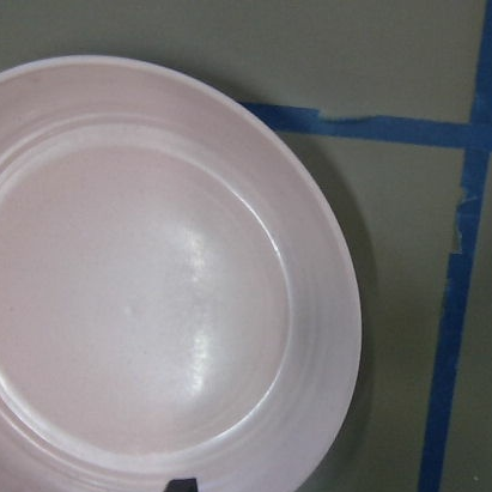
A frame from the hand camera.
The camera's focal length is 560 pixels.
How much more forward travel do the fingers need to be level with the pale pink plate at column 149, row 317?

8.7 cm

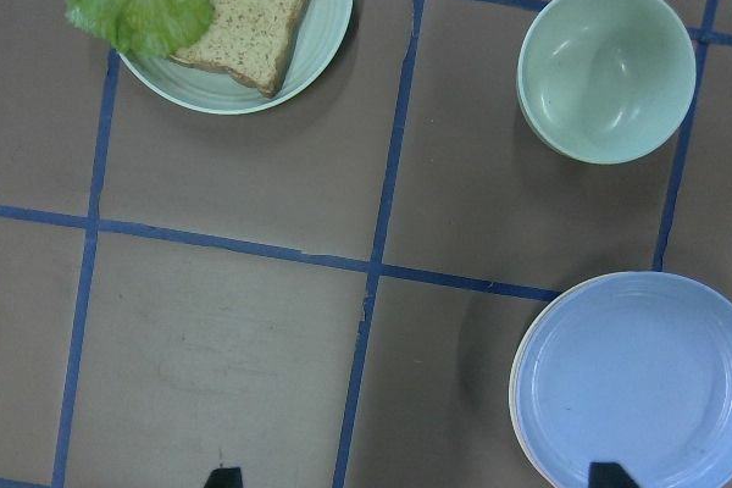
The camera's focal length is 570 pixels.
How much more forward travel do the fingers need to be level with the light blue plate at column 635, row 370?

32.8 cm

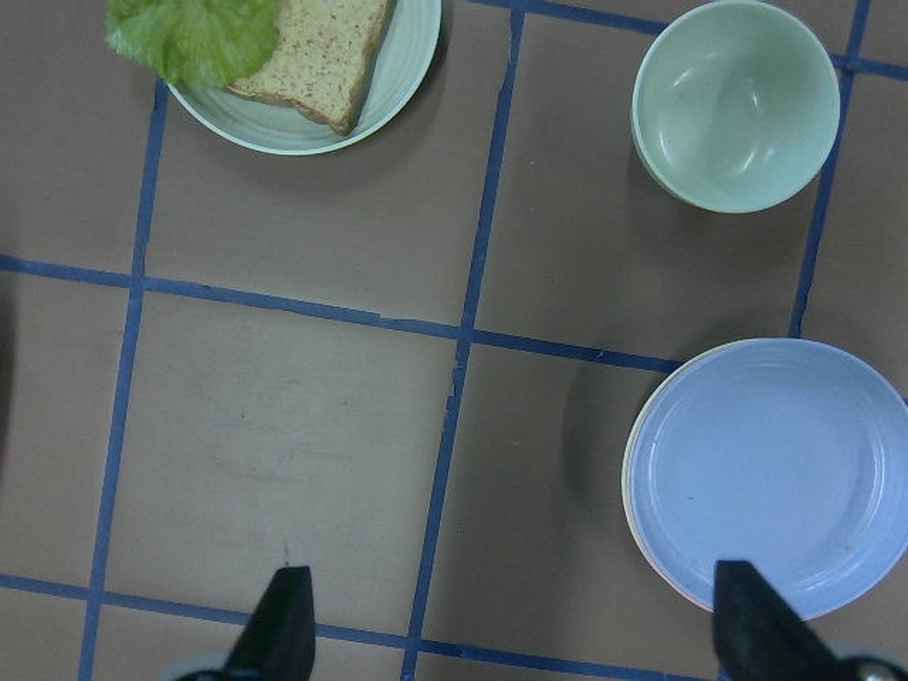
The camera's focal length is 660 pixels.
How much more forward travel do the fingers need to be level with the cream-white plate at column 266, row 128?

32.4 cm

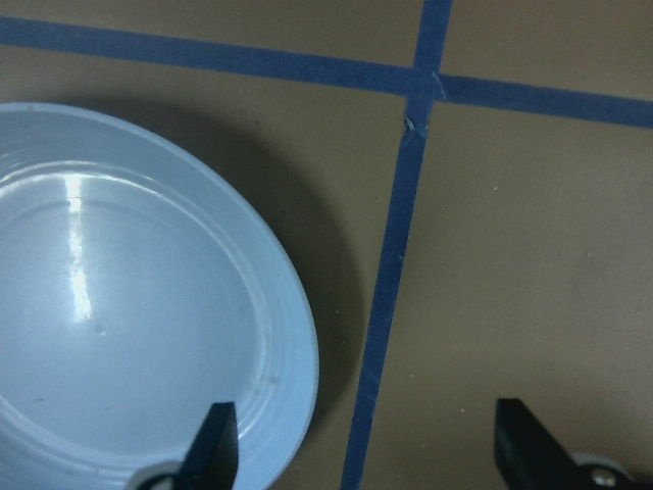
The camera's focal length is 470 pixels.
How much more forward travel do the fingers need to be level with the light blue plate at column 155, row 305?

5.0 cm

